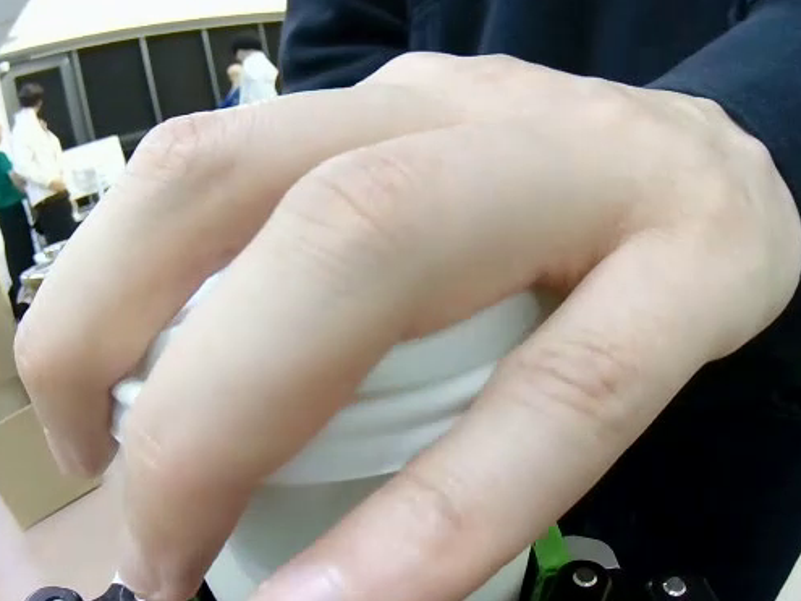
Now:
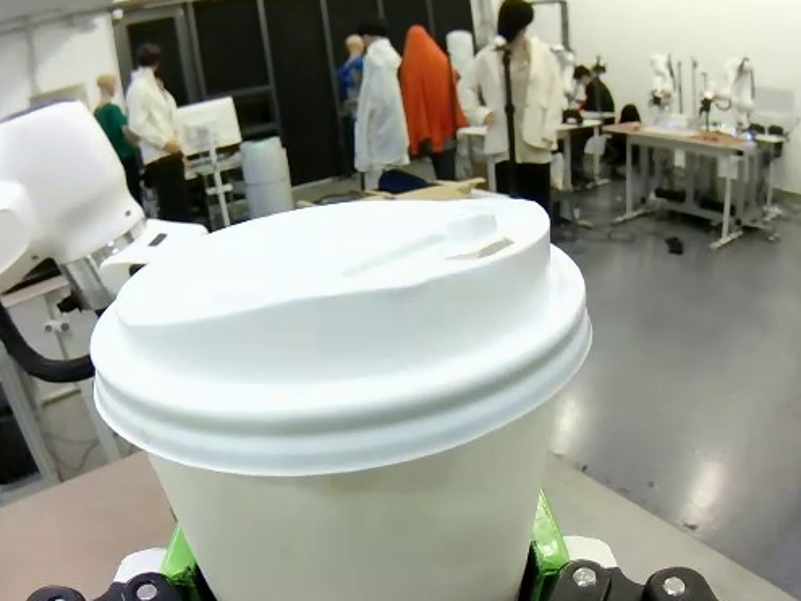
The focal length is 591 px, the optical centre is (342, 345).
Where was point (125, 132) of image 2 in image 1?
[12, 176]
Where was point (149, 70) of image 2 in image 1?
[32, 111]
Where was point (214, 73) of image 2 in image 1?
[101, 118]
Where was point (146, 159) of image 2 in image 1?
[33, 201]
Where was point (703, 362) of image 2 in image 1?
hidden
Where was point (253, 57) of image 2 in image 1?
[139, 100]
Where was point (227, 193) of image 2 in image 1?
hidden
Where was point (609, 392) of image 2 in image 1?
hidden
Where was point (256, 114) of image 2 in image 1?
hidden
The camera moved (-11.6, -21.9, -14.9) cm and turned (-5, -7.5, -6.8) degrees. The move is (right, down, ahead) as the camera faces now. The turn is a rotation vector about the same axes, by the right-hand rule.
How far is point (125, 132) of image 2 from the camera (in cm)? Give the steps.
Match in image 1: (12, 176)
Lens distortion: too large to triangulate
Estimated depth ≈ 402.7 cm
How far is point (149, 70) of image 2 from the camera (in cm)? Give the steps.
Match in image 1: (32, 111)
Lens distortion: too large to triangulate
Estimated depth ≈ 379.4 cm
